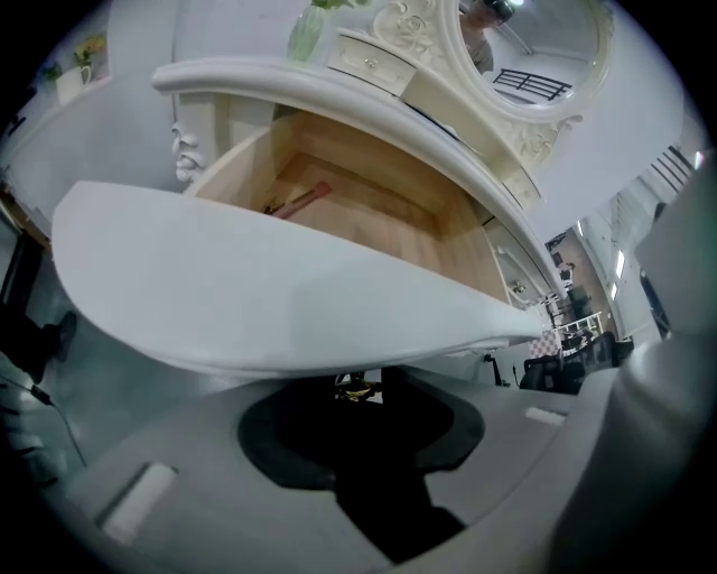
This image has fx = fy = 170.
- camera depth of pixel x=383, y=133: 0.126 m
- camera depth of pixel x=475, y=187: 0.170 m
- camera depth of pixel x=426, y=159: 0.151 m
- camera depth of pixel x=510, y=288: 0.339 m
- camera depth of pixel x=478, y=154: 0.367 m
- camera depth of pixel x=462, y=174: 0.158 m
